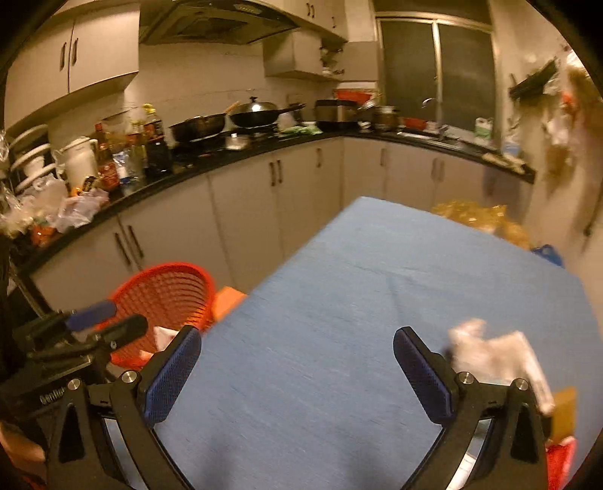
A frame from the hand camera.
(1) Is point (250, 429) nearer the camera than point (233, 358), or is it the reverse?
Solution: Point (250, 429) is closest.
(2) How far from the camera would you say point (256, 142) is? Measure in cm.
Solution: It's roughly 102 cm from the lens.
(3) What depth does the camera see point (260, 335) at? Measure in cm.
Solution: It's roughly 25 cm from the lens.
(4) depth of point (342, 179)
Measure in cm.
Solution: It's about 172 cm away.
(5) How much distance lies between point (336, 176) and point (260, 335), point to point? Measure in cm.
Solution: Roughly 160 cm.
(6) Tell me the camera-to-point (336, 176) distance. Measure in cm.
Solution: 164 cm from the camera.
